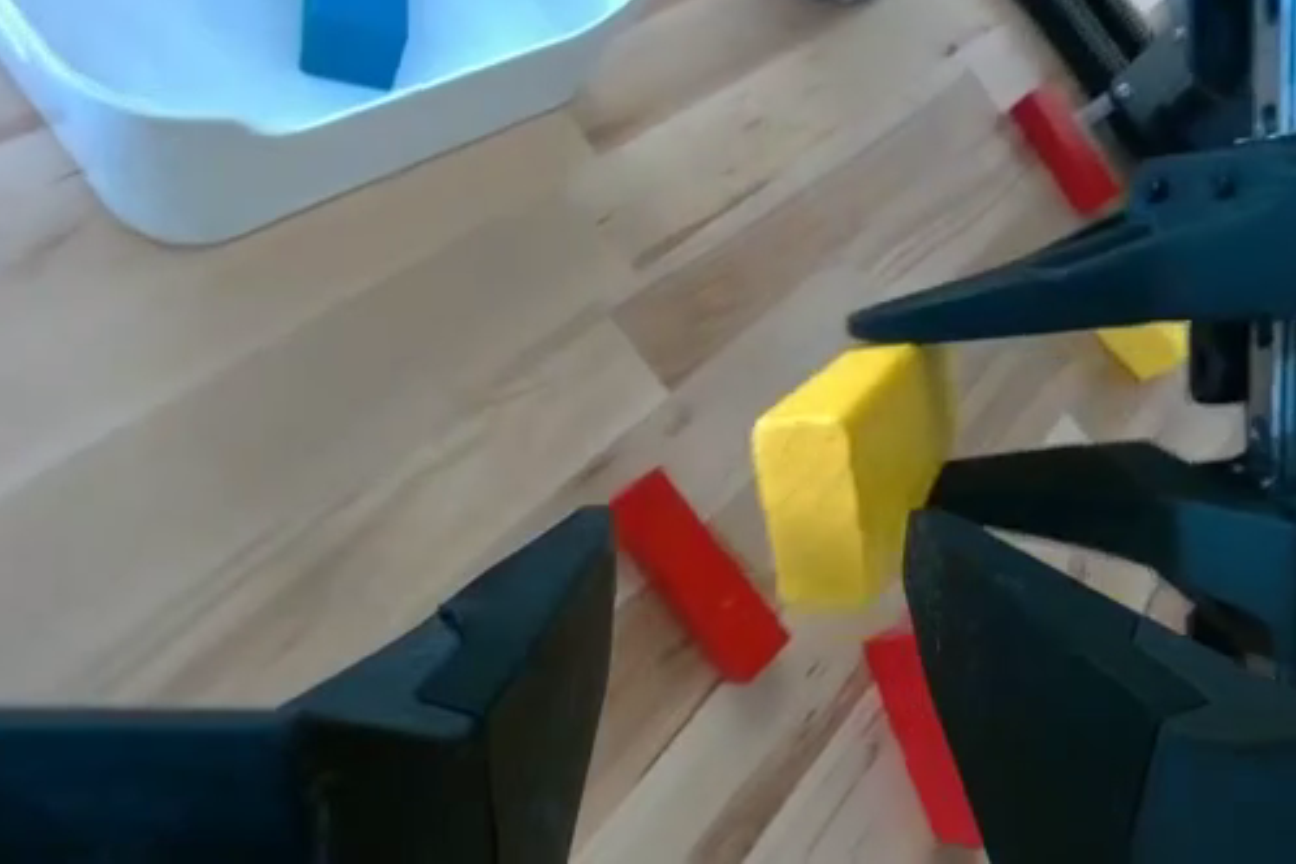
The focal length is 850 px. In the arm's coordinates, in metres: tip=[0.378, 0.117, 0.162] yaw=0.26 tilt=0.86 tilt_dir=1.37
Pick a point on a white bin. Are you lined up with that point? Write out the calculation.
White bin: at (134, 19)
Going straight down, the gripper lands at: (470, 668)
Offset right in the picture: about -0.129 m
Offset up in the picture: about 0.192 m
Picture right, in the arm's axes = (cos(yaw), sin(yaw)) = (cos(0.26), sin(0.26)) = (0.966, 0.257)
Picture up, in the arm's axes = (-sin(yaw), cos(yaw)) = (-0.257, 0.966)
Move = offset right * picture right + offset up * picture up = -0.129 * (0.966, 0.257) + 0.192 * (-0.257, 0.966) = (-0.174, 0.152) m
New position = tip + move = (0.378, 0.117) + (-0.174, 0.152) = (0.204, 0.269) m
Distance to move = sqrt((-0.174)^2 + 0.152^2) = 0.231 m
Lined up (within 0.02 m)? 0.231 >= 0.02, so no
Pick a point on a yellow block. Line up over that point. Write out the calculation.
Yellow block: at (875, 399)
Going straight down, the gripper lands at: (470, 668)
Offset right in the picture: about 0.025 m
Offset up in the picture: about 0.029 m
Picture right, in the arm's axes = (cos(yaw), sin(yaw)) = (cos(0.26), sin(0.26)) = (0.966, 0.257)
Picture up, in the arm's axes = (-sin(yaw), cos(yaw)) = (-0.257, 0.966)
Move = offset right * picture right + offset up * picture up = 0.025 * (0.966, 0.257) + 0.029 * (-0.257, 0.966) = (0.017, 0.034) m
New position = tip + move = (0.378, 0.117) + (0.017, 0.034) = (0.395, 0.151) m
Distance to move = sqrt(0.017^2 + 0.034^2) = 0.038 m
Lined up already (within 0.02 m)? 0.038 >= 0.02, so no
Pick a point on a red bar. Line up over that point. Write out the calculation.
Red bar: at (667, 540)
Going straight down, the gripper lands at: (470, 668)
Offset right in the picture: about 0.058 m
Offset up in the picture: about 0.043 m
Picture right, in the arm's axes = (cos(yaw), sin(yaw)) = (cos(0.26), sin(0.26)) = (0.966, 0.257)
Picture up, in the arm's axes = (-sin(yaw), cos(yaw)) = (-0.257, 0.966)
Move = offset right * picture right + offset up * picture up = 0.058 * (0.966, 0.257) + 0.043 * (-0.257, 0.966) = (0.045, 0.056) m
New position = tip + move = (0.378, 0.117) + (0.045, 0.056) = (0.423, 0.173) m
Distance to move = sqrt(0.045^2 + 0.056^2) = 0.072 m
Lined up already (within 0.02 m)? 0.072 >= 0.02, so no
